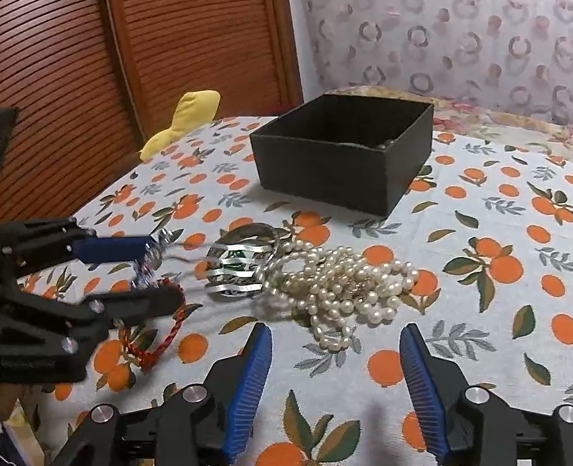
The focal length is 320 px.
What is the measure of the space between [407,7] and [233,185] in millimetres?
2011

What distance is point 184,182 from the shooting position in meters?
0.368

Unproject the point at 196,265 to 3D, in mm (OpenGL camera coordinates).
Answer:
(-70, -24, -243)

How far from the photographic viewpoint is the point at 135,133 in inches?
35.05

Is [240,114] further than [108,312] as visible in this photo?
Yes

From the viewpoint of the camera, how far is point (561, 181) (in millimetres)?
234

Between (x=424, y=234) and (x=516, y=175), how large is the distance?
5.53 inches

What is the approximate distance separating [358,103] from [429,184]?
0.123 meters

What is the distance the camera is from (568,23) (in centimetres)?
100.8

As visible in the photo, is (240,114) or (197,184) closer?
(197,184)

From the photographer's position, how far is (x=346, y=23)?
1864mm

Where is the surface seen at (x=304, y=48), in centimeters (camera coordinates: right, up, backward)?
(8.7, 136.0, -210.8)

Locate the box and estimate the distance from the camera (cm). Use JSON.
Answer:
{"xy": [343, 155], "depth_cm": 22.8}

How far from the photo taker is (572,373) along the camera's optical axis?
0.108 meters

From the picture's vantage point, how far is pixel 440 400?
66mm

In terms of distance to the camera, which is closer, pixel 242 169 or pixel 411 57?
pixel 242 169

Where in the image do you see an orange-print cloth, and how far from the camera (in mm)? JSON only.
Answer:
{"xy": [548, 318], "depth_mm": 138}

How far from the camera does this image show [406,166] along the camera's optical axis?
24.5cm

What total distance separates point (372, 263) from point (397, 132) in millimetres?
172

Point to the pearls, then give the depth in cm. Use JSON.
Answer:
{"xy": [343, 282], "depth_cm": 18.2}
